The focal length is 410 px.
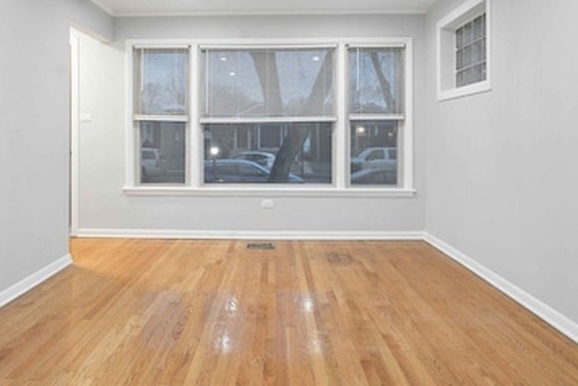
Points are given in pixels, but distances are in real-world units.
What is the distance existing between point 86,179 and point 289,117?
2.68m

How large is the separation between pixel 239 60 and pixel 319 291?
9.88ft

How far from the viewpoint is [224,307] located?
123 inches

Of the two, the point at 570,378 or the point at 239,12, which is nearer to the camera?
the point at 570,378

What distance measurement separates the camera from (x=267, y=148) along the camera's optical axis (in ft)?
17.2

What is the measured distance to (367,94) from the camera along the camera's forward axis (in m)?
5.19

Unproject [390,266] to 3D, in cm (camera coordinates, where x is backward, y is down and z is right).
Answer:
(-423, 68, 95)

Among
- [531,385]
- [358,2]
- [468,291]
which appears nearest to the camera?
[531,385]

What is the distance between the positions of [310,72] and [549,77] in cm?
274

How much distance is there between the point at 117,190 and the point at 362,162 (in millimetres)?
3108

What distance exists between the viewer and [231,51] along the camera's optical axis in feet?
16.4

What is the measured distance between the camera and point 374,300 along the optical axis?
336 cm

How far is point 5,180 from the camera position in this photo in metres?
2.97

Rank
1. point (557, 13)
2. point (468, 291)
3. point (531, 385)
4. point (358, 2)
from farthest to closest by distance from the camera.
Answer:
point (358, 2), point (468, 291), point (557, 13), point (531, 385)

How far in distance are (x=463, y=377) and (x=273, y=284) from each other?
1643 mm

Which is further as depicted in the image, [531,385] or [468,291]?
[468,291]

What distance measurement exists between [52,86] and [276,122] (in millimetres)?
2588

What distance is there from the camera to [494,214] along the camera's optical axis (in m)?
3.75

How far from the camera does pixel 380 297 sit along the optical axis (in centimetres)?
343

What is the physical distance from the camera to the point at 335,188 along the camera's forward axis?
5232 mm

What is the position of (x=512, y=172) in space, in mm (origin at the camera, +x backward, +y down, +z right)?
(-3443, -188, 1727)

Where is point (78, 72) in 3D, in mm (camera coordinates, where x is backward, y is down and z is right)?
(-4865, -1538, -2671)

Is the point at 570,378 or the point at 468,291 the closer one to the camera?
the point at 570,378
